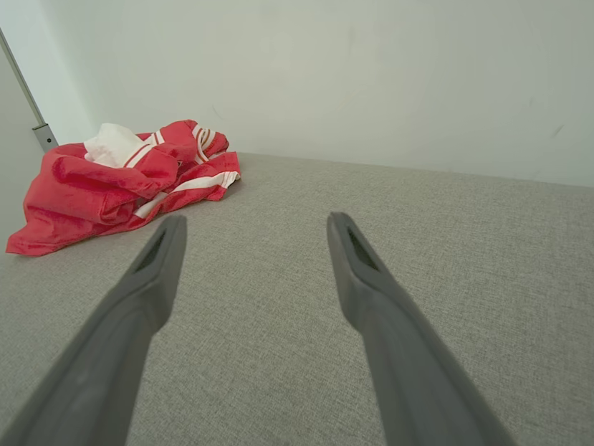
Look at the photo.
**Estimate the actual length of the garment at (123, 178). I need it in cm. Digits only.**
27.1

